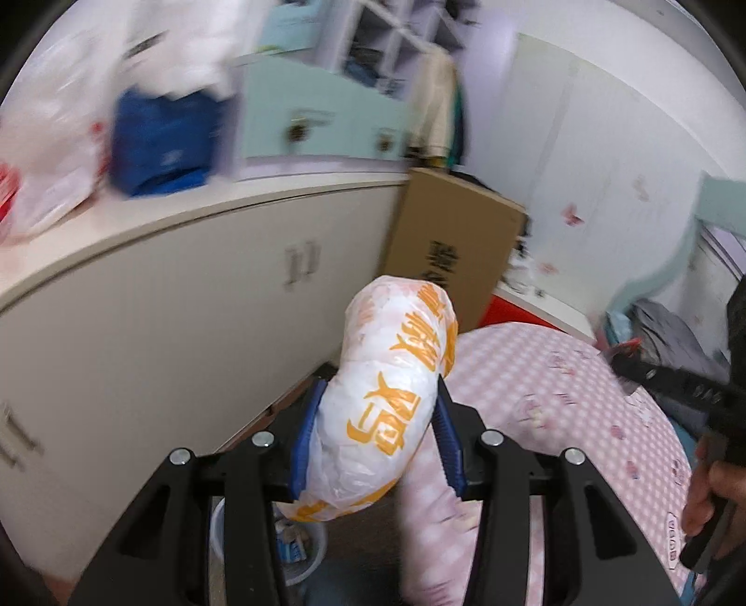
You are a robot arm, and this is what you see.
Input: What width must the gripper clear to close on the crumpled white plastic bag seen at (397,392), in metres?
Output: 0.04 metres.
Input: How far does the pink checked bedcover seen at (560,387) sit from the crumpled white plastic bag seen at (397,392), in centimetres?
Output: 35 centimetres.
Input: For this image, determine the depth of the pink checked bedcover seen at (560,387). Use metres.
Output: 0.33 metres.
